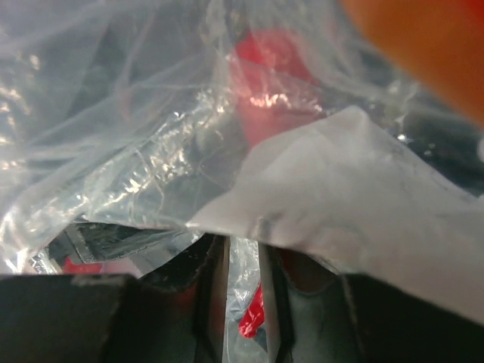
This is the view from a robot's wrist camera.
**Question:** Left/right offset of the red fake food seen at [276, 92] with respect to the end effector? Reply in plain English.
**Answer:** 1.6 centimetres to the right, roughly.

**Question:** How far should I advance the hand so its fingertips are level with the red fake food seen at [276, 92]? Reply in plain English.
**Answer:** Around 3.6 centimetres to go.

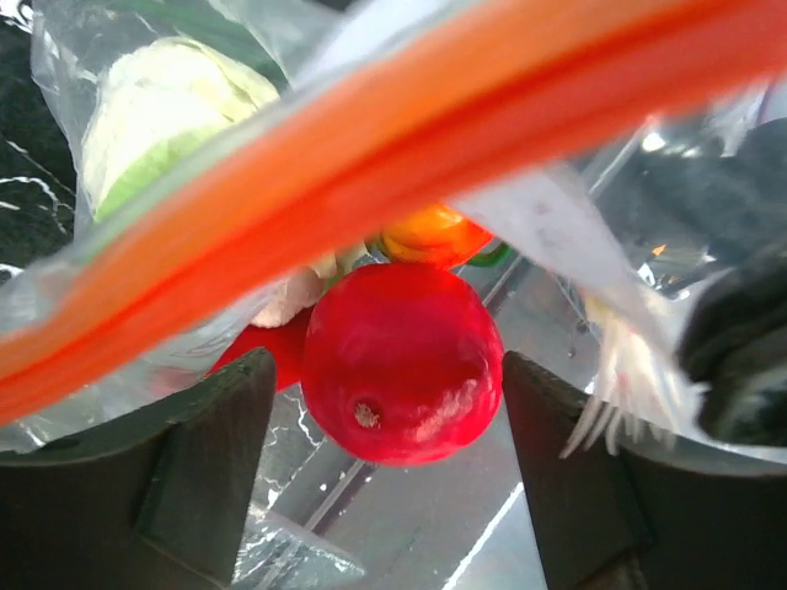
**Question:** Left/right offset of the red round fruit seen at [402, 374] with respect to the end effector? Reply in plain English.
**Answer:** 0.4 centimetres to the right, roughly.

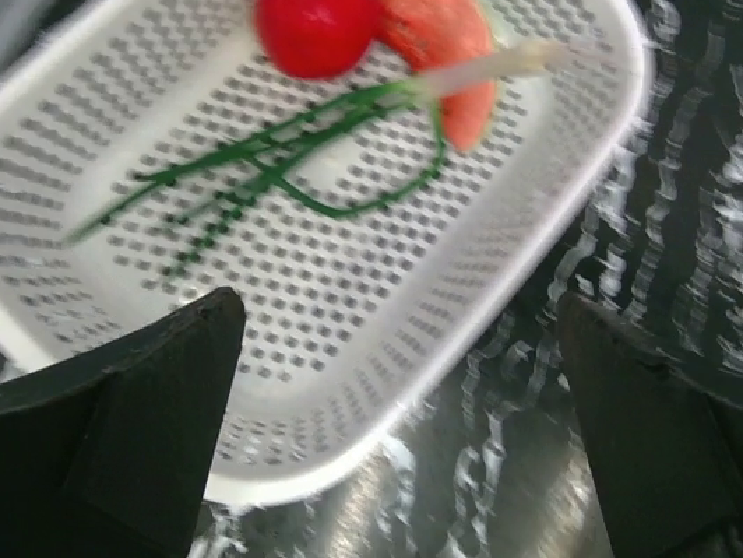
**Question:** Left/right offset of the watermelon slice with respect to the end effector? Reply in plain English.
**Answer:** 1.6 centimetres to the right, roughly.

